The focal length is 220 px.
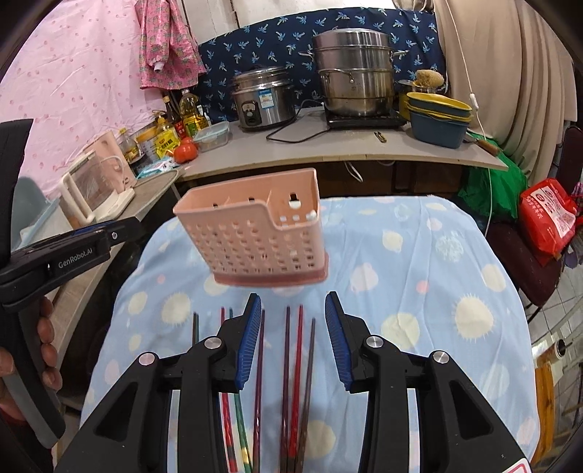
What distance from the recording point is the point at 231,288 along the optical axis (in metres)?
0.34

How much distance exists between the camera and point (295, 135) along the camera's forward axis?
71.4 cm

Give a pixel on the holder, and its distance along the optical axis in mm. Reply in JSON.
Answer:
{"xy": [254, 237], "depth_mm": 270}

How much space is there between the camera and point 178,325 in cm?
30.7

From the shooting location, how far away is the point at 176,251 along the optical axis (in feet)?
1.38

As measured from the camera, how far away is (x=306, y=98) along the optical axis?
966 millimetres

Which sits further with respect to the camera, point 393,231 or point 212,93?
point 212,93

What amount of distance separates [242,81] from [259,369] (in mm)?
904

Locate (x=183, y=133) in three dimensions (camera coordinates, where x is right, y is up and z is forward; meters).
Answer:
(-0.509, 0.517, 0.872)

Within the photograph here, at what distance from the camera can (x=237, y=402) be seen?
0.695 feet

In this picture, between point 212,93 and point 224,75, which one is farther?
point 212,93

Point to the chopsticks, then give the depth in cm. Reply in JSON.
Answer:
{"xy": [297, 364], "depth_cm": 24.1}

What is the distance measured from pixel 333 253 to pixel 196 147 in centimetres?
70.6

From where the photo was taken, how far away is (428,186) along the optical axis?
0.68 m

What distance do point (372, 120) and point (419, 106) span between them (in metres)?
0.19

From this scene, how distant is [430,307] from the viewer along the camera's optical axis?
24.7 cm

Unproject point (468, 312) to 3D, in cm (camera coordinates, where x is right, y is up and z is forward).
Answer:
(22.9, -8.9, 21.9)

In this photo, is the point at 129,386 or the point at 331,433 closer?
the point at 129,386

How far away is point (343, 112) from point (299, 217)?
1.863 feet
